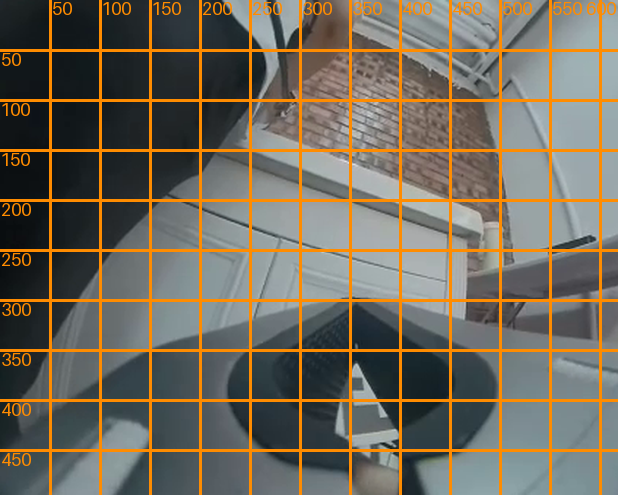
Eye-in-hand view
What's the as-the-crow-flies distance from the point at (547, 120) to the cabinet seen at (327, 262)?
around 65.0 inches
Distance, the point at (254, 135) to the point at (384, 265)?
around 11.2 inches
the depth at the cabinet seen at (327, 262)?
around 12.9 inches
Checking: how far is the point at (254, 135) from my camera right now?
around 12.2 inches
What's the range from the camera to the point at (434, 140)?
around 41.8 inches
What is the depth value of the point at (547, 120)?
around 27.8 inches
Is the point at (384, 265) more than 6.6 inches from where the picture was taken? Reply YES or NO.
YES
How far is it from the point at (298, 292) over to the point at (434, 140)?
around 49.7 inches
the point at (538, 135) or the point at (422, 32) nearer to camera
the point at (538, 135)
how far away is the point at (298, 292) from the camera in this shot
around 12.4 inches
